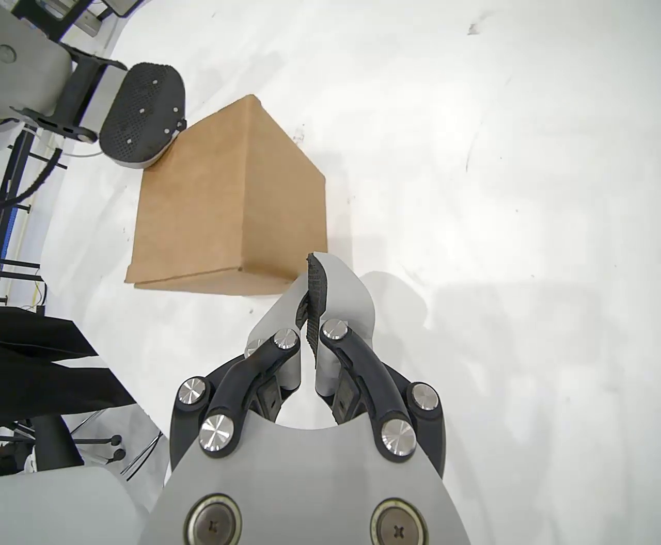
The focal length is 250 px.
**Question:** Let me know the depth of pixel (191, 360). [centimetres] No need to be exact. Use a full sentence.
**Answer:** In camera coordinates, pixel (191, 360) has a depth of 21 cm.

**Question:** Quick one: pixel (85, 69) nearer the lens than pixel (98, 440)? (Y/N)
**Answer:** Y

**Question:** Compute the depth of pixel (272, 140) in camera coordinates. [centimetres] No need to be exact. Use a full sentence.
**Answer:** The distance from the camera to pixel (272, 140) is 13 cm.

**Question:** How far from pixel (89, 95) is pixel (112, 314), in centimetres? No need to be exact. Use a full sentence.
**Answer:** Taking depth into account, pixel (112, 314) and pixel (89, 95) are 26 cm apart.

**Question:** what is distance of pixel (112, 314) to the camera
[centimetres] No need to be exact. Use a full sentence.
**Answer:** Looking through the camera, pixel (112, 314) is about 30 cm away.

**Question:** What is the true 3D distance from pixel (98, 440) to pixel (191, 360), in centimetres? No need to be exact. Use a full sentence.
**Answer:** Between pixel (98, 440) and pixel (191, 360), the distance is 170 cm.

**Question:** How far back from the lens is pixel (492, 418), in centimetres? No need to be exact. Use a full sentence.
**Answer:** Pixel (492, 418) sits 11 cm from the camera.

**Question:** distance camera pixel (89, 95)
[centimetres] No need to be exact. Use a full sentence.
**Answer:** The camera is separated from pixel (89, 95) by 13 cm.

